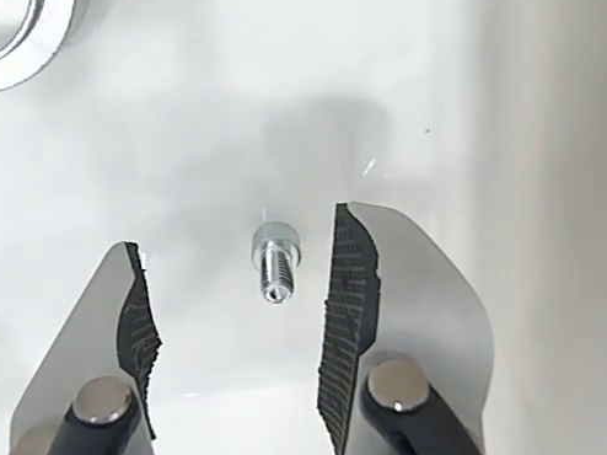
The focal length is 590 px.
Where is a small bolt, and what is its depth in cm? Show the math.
Location: (274, 260)
Edge pixels: (275, 221), (275, 303)
Apparent size = 303 - 221 = 82 px
True size ≈ 2.1 cm
Distance = focal length * true size / apparent size = 590 * 2.1 / 82 = 15.1 cm
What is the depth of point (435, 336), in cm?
9.6
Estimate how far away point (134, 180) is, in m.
0.142
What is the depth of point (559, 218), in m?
0.133
